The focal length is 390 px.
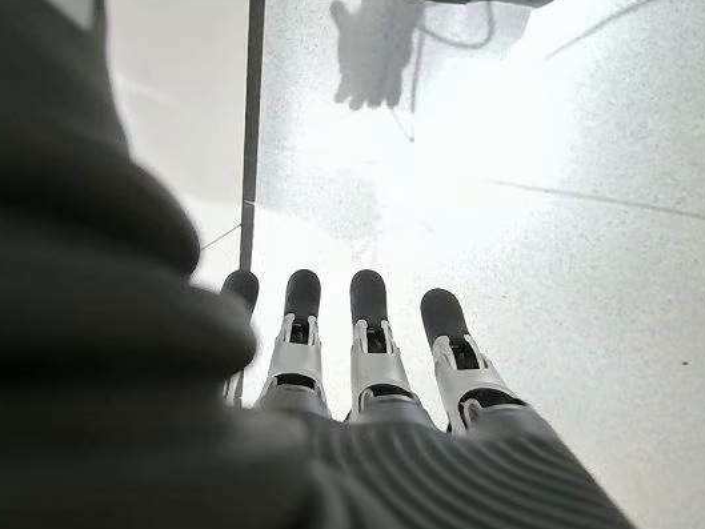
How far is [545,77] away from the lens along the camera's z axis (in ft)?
1.60

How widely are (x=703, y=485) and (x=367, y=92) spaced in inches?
29.69

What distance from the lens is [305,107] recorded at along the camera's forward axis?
51.4 centimetres

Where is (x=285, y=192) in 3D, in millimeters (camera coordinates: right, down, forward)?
(-94, -102, 552)

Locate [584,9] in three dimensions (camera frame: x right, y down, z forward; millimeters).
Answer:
(242, -269, 461)

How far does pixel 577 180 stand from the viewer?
52.2 cm

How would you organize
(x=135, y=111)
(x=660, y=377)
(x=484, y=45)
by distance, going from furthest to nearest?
(x=660, y=377)
(x=484, y=45)
(x=135, y=111)

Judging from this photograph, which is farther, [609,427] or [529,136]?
[609,427]

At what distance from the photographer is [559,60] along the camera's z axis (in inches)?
18.90

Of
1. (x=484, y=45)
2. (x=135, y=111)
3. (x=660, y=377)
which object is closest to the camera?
(x=135, y=111)

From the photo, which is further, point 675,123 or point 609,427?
point 609,427

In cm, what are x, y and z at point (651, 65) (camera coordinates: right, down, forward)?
(31.5, -21.2, 47.2)

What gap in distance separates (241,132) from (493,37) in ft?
1.00

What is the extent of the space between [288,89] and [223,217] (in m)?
0.19

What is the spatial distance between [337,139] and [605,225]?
34.7 centimetres

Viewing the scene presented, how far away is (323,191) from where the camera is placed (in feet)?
1.80

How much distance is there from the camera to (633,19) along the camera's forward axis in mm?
459

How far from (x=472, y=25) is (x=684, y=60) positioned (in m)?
0.22

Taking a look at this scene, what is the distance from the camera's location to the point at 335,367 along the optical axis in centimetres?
63.8

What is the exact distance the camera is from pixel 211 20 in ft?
1.21

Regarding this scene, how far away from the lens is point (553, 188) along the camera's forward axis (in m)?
0.53

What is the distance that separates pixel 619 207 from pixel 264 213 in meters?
0.45
